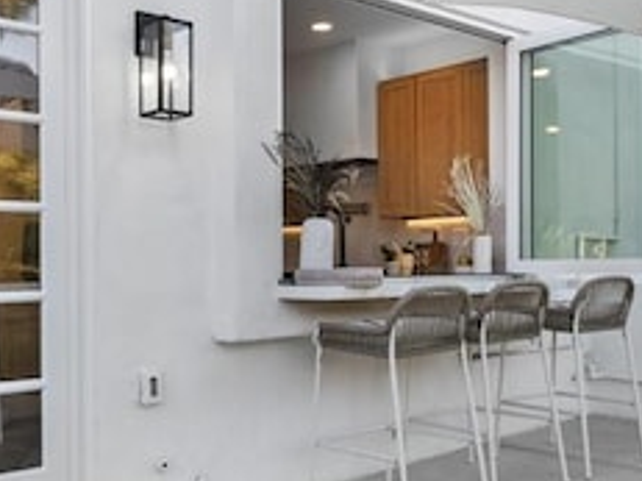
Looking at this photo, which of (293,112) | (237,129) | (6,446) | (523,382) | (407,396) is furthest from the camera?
(293,112)

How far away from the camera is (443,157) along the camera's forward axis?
22.5 feet

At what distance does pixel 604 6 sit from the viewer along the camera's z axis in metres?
3.04

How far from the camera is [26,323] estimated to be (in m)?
3.21

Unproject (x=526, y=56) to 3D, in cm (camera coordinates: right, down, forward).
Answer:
(139, -125, 584)

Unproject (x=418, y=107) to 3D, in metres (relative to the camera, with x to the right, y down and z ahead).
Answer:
(0.80, -1.12, 7.10)

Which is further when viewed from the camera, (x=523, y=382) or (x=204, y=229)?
(x=523, y=382)

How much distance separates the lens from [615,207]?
5967 millimetres

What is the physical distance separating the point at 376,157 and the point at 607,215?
7.85 feet

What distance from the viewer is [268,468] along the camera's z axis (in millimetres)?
3949

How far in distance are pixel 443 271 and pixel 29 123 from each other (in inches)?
149

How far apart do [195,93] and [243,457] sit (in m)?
1.67

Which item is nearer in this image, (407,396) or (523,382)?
(407,396)

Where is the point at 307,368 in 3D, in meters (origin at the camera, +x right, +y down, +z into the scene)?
(-0.08, 0.63, 4.14)

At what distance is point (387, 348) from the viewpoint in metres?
3.54

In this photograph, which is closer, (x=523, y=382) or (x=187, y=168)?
(x=187, y=168)

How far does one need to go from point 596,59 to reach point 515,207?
1145 mm

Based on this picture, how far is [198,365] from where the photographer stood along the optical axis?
365cm

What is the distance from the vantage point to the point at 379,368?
4.57 metres

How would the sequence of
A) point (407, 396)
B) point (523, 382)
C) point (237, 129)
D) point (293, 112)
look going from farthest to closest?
point (293, 112) > point (523, 382) > point (407, 396) > point (237, 129)

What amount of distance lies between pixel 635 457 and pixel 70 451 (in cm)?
319

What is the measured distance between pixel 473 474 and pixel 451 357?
0.77 meters

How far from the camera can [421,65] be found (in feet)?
23.9
